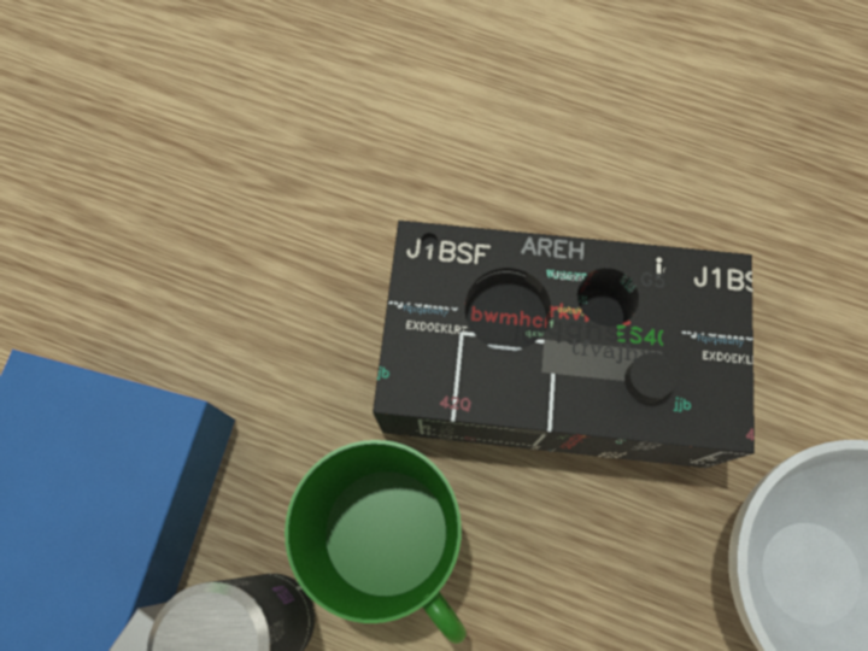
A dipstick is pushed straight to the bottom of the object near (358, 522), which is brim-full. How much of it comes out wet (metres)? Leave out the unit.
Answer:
0.094
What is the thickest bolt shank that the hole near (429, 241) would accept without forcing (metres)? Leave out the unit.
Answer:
0.011
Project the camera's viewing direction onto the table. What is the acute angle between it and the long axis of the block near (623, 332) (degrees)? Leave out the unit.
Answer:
83
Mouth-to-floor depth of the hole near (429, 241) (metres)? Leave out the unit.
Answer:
0.006
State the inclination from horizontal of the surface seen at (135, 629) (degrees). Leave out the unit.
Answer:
0
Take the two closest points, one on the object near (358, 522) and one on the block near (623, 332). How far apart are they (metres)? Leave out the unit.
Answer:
0.017
